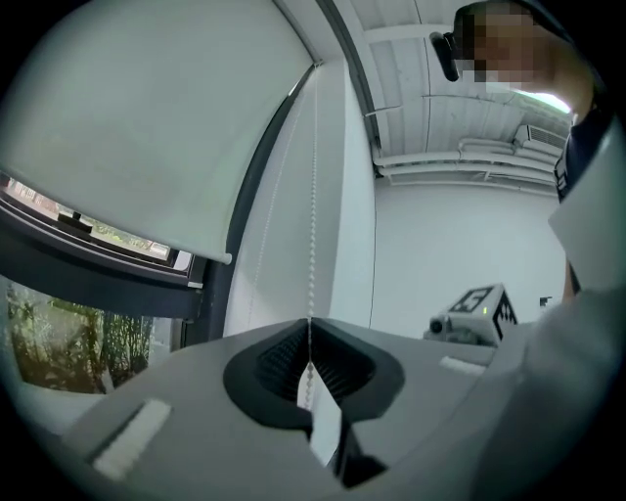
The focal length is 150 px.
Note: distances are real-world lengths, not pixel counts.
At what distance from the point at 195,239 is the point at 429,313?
1733 mm

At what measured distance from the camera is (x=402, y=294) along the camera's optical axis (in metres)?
1.303

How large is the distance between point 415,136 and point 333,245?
84.09 inches

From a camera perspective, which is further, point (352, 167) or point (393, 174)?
point (393, 174)

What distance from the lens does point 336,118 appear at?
30.7 cm

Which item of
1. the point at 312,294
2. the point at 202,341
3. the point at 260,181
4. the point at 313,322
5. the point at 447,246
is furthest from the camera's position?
the point at 447,246

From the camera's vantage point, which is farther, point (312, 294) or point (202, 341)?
point (202, 341)

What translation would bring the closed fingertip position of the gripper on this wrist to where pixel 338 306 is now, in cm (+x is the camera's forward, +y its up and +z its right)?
(10.9, -3.8, 3.6)

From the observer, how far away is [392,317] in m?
1.254

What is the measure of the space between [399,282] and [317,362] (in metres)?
1.580

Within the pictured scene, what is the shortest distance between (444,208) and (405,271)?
0.987 m

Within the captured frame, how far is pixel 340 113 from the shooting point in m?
0.308

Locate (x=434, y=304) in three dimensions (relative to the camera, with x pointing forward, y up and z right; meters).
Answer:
(1.125, -0.544, 1.194)

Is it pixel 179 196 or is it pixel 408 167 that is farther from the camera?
pixel 408 167

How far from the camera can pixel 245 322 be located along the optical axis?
0.256 metres

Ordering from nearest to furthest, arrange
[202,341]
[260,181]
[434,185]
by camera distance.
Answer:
[202,341], [260,181], [434,185]

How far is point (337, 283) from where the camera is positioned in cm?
21.5

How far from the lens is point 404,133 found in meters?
1.323

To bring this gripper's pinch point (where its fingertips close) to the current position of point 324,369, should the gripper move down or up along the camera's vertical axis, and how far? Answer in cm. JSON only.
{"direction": "down", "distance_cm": 3.5}

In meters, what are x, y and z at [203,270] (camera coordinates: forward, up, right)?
(0.278, -0.048, -0.231)

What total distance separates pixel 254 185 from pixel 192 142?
0.588 feet

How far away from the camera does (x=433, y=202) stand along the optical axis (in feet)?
4.950

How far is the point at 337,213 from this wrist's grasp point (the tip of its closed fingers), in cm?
16.2

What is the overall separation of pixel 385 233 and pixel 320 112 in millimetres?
1552

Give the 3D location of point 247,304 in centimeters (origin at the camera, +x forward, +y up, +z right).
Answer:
(26.5, -11.0, -12.2)

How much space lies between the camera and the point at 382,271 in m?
1.477

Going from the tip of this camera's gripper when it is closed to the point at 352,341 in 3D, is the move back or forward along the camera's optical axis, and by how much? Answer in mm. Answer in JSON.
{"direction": "back", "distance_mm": 38}
